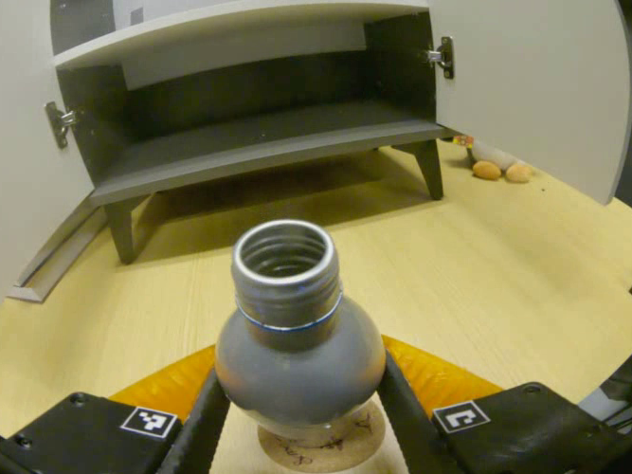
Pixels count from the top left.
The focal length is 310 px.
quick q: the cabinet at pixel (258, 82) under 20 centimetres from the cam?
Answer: no
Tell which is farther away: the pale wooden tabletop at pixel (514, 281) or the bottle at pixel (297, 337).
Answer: It would be the pale wooden tabletop.
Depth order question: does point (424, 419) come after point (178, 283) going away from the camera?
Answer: no
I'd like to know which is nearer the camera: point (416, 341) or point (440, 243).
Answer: That would be point (416, 341).
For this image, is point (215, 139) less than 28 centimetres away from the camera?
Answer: no
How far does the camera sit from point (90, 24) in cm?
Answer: Around 24.9 centimetres.
